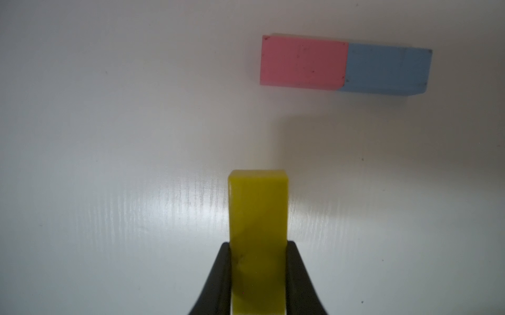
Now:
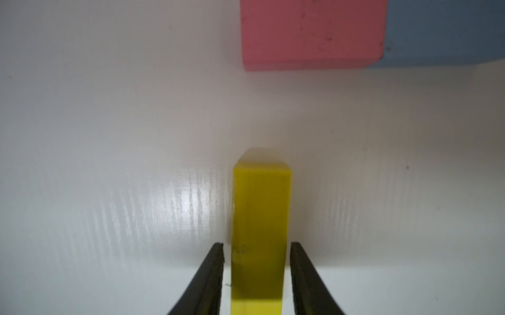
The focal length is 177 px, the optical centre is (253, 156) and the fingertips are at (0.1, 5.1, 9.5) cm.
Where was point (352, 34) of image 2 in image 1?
[326, 70]
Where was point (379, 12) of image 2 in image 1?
[343, 59]
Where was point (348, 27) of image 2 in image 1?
[324, 66]
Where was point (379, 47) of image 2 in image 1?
[342, 79]
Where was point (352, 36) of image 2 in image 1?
[326, 71]
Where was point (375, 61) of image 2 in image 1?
[339, 87]
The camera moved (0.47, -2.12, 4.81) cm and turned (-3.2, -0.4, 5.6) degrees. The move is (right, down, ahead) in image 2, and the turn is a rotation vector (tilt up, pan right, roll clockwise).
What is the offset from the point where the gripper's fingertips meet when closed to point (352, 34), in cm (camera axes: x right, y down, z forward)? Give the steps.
Match in image 1: (326, 70)
Lens distortion: small
Without the rotation = (326, 70) rotated by (3.2, 0.4, -5.6) degrees = (320, 50)
Shift in x = 320 − 352 = -32 px
Pixels from centre = 320 − 253 = 67 px
Depth = (focal length × move right − pixels from centre × move ahead) / shift = (177 × 0.47 − 67 × 4.81) / (-32) = (83.19 − 322.27) / (-32) = -239.08 / (-32) = 7.5 cm
Right of the camera ≈ 4.2 cm
Down from the camera ≈ -4.8 cm
From the fingertips = (right, down, depth) − fingertips = (4.2, -4.8, 7.5) − (0.1, 5.1, 9.5) = (4.1, -9.9, -2.0) cm
Between the fingers? no
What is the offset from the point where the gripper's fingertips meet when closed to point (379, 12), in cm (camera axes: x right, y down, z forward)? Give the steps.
Match in image 1: (343, 59)
Lens distortion: small
Without the rotation = (343, 59) rotated by (3.2, 0.4, -5.6) degrees = (337, 37)
Shift in x = 337 − 379 = -42 px
Pixels from centre = 337 − 253 = 84 px
Depth = (focal length × move right − pixels from centre × move ahead) / shift = (177 × 0.47 − 84 × 4.81) / (-42) = (83.19 − 404.04) / (-42) = -320.85 / (-42) = 7.6 cm
Right of the camera ≈ 5.4 cm
Down from the camera ≈ -5.8 cm
From the fingertips = (right, down, depth) − fingertips = (5.4, -5.8, 7.6) − (0.1, 5.1, 9.5) = (5.3, -10.9, -1.9) cm
Between the fingers? no
